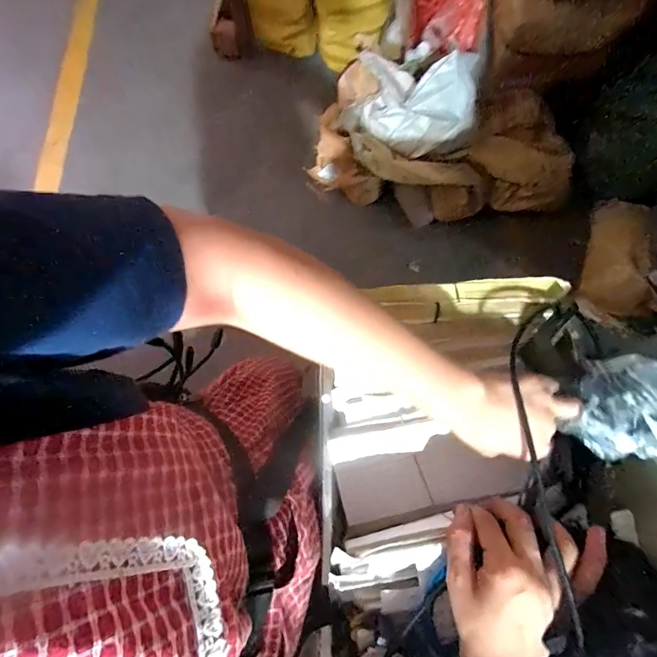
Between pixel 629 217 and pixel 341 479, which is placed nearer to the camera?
pixel 341 479

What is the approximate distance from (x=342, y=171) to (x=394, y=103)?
26.0 cm

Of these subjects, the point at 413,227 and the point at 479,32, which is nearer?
the point at 479,32

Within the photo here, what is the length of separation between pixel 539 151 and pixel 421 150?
38.8cm

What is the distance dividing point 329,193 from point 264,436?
46.26 inches

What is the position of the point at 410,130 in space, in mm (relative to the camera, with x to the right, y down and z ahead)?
(270, -650, 1190)

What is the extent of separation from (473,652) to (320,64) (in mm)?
1780

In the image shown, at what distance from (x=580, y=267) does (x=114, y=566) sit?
157.6 cm

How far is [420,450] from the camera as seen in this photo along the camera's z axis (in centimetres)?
42.4

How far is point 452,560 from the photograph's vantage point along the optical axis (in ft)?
1.042

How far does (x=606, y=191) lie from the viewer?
1.199 metres

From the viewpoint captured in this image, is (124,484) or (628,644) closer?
(124,484)

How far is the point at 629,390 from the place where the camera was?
31.3 cm

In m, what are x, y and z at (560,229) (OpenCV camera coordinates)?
(0.844, -0.361, 1.318)

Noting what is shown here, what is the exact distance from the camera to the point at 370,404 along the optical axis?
0.433 m

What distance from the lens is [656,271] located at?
1124 mm

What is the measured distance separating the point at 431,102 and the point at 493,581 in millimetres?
1090

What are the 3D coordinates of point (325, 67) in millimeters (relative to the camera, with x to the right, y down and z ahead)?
(-13, -1046, 1453)

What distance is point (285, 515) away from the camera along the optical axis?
34.2 cm

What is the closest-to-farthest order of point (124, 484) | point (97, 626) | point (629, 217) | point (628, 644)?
point (97, 626), point (124, 484), point (628, 644), point (629, 217)

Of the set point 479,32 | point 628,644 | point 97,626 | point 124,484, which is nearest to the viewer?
point 97,626

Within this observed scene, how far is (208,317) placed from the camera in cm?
23.5

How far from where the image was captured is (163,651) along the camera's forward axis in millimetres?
158
